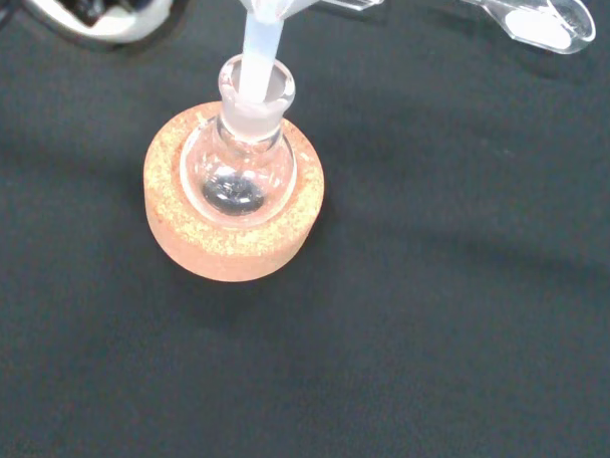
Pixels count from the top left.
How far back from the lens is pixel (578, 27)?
Estimated at 15.2 in.
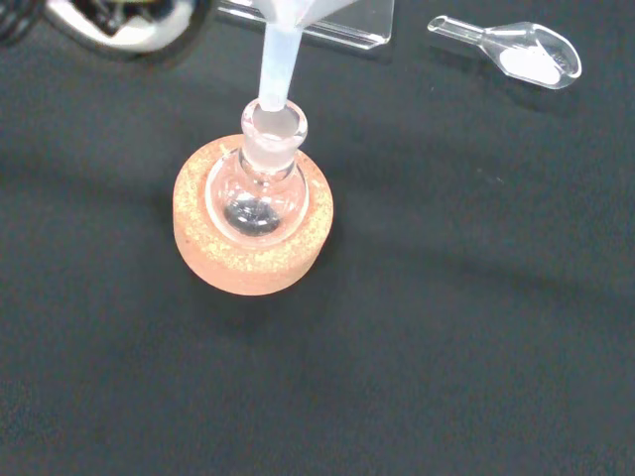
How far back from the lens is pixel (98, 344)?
Estimated at 11.1 in.
